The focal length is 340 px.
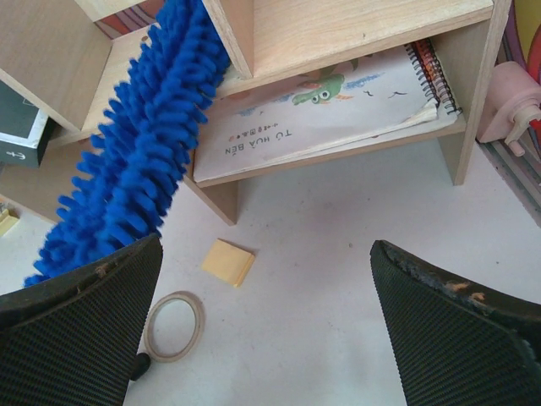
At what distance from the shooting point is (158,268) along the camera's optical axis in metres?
0.14

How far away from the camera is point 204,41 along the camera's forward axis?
0.28m

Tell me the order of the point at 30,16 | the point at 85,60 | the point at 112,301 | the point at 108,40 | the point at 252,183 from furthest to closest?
the point at 252,183 → the point at 108,40 → the point at 85,60 → the point at 30,16 → the point at 112,301

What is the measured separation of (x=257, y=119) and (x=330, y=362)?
11.92 inches

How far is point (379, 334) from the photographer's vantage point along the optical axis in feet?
1.27

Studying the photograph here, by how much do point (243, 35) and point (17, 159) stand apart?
0.24 m

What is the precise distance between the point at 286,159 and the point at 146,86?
0.17 metres

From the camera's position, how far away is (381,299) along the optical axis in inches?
5.43

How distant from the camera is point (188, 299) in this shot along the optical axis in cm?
48.5

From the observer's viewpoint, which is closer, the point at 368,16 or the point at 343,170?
the point at 368,16

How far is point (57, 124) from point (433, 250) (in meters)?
0.45

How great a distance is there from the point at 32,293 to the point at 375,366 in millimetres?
375

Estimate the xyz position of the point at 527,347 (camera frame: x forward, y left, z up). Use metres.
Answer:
(0.061, -0.047, -0.026)

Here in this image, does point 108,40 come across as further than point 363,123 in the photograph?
Yes

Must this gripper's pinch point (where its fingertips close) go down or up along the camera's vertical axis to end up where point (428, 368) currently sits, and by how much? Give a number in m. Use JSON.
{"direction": "down", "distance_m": 0.030}

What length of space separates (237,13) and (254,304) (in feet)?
1.12

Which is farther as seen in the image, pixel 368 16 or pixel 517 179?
pixel 517 179

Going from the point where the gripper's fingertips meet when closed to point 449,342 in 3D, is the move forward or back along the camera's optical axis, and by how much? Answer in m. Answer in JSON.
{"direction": "back", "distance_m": 0.063}

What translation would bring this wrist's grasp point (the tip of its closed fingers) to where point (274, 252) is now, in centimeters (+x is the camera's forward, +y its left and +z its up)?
(33.0, -0.8, -4.8)

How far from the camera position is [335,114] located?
37.6 cm

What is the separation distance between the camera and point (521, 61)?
0.42 m

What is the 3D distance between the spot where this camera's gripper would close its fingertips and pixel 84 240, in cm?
13.9

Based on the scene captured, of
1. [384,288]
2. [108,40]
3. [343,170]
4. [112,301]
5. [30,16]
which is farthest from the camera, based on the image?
[343,170]

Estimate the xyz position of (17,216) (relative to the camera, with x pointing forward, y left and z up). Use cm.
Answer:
(72.0, 54.7, -2.1)

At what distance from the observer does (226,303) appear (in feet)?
1.53

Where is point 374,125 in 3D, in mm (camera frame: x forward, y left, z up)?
(352, -110, 85)

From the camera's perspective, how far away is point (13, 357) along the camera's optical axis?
64 mm
